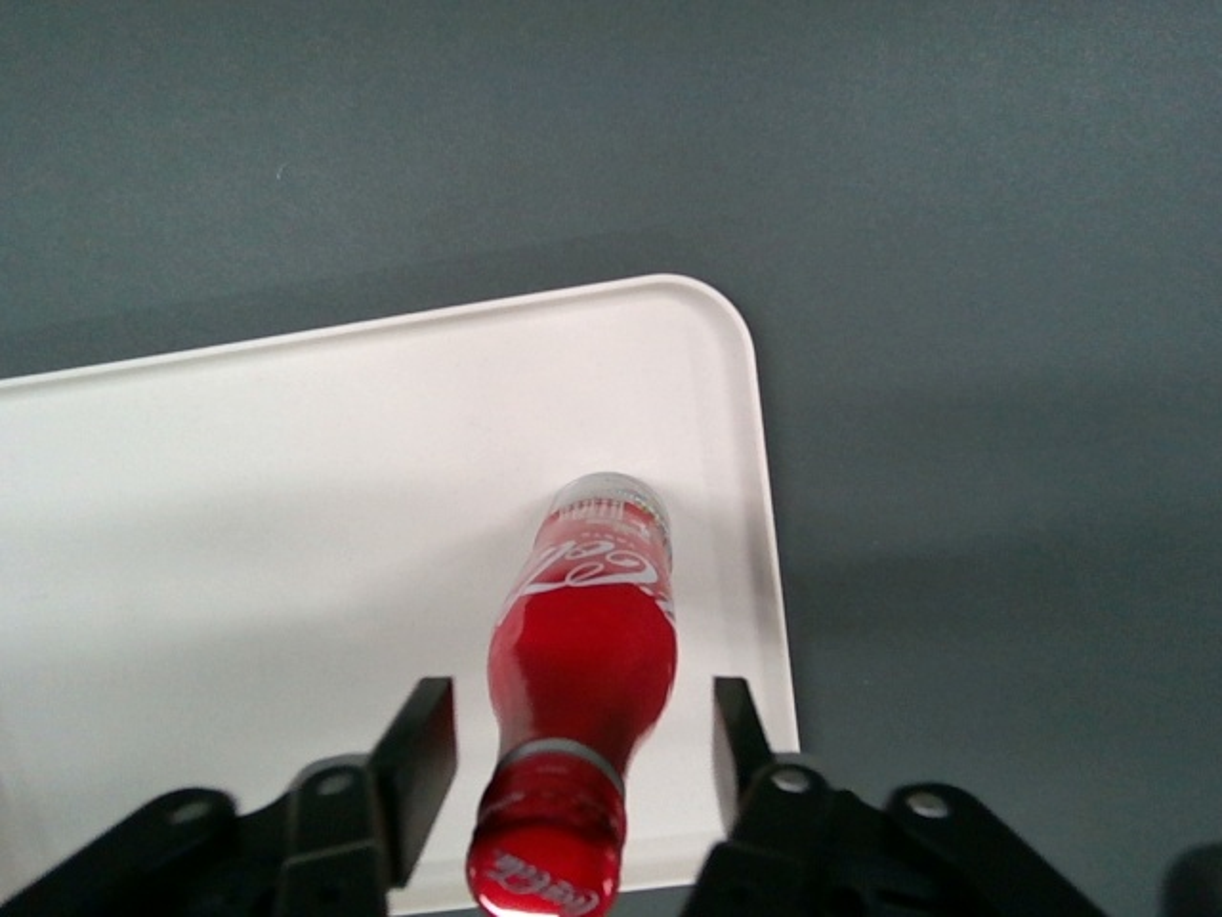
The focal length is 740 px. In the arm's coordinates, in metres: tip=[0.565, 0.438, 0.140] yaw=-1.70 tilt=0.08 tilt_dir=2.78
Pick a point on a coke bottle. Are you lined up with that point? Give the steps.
Coke bottle: pixel (581, 640)
Going straight down, the gripper lands at: (573, 712)
Offset right in the image ≈ 0.001 m
Offset up in the image ≈ 0.010 m
Image right, in the arm's axes = (cos(yaw), sin(yaw)) = (cos(-1.70), sin(-1.70)) = (-0.129, -0.992)
Image up, in the arm's axes = (-sin(yaw), cos(yaw)) = (0.992, -0.129)
Move = offset right × image right + offset up × image up = 0.001 × (-0.129, -0.992) + 0.010 × (0.992, -0.129) = (0.010, -0.002) m
Goal = tip + move = (0.565, 0.438) + (0.010, -0.002) = (0.575, 0.436) m
Length of the move = √(0.010² + (-0.002)²) = 0.010 m
Lined up (within 0.02 m)? 0.010 < 0.02, so yes
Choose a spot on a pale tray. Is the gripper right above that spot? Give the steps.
Pale tray: pixel (285, 518)
Going straight down, the gripper lands at: (573, 712)
Offset right in the image ≈ -0.134 m
Offset up in the image ≈ 0.000 m
Image right, in the arm's axes = (cos(yaw), sin(yaw)) = (cos(-1.70), sin(-1.70)) = (-0.129, -0.992)
Image up, in the arm's axes = (-sin(yaw), cos(yaw)) = (0.992, -0.129)
Move = offset right × image right + offset up × image up = -0.134 × (-0.129, -0.992) + 0.000 × (0.992, -0.129) = (0.017, 0.133) m
Goal = tip + move = (0.565, 0.438) + (0.017, 0.133) = (0.582, 0.571) m
Length of the move = √(0.017² + 0.133²) = 0.134 m
Lined up (within 0.02 m)? 0.134 ≥ 0.02, so no
